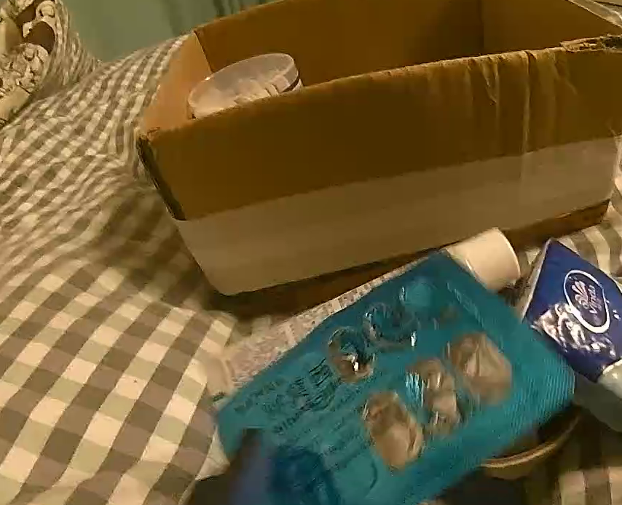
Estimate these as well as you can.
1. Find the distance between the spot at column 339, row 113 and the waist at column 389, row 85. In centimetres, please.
I don't see any waist in this image.
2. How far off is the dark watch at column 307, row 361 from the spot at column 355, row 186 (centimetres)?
This image doesn't seem to have a dark watch in it.
